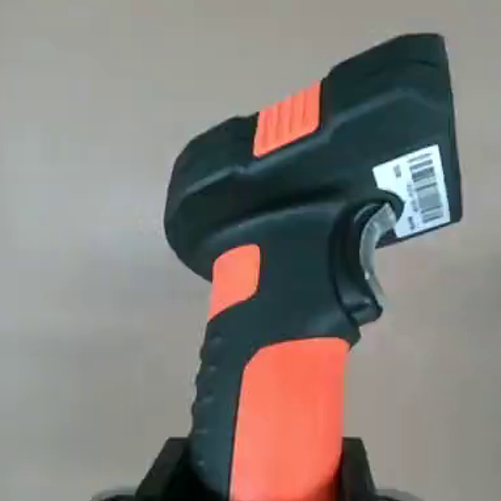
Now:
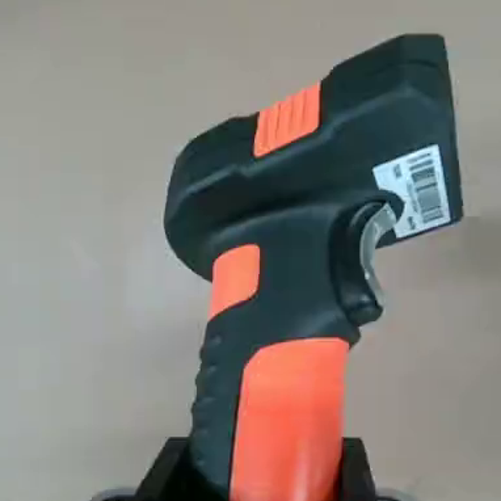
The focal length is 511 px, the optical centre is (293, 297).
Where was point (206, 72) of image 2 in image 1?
[273, 31]
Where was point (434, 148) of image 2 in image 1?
moved
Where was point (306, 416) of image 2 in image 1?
moved
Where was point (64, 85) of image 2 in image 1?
[99, 10]
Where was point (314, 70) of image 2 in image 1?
hidden
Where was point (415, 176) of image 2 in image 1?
moved
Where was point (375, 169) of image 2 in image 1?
moved
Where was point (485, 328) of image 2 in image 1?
out of view
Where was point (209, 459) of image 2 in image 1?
on the gripper
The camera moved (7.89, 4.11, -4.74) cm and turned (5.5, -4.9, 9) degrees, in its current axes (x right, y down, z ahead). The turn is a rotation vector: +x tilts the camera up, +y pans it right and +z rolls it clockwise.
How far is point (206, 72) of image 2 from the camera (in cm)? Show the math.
Match in image 1: (273, 31)
Lens distortion: small
With the camera's turn undone = (273, 31) rotated by (-5.5, 4.9, -9) degrees = (281, 94)
Shift in x = 281 − 206 = 75 px
Pixels from centre = 281 − 293 = -12 px
Depth = (focal length × move right − pixels from centre × move ahead) / shift = (511 × 7.89 − (-12) × (-4.74)) / 75 = (4031.79 − 56.88) / 75 = 3974.91 / 75 = 53.0 cm
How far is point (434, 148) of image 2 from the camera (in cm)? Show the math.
Match in image 1: it moved, so can't triangulate
Estimated depth ≈ 13.1 cm
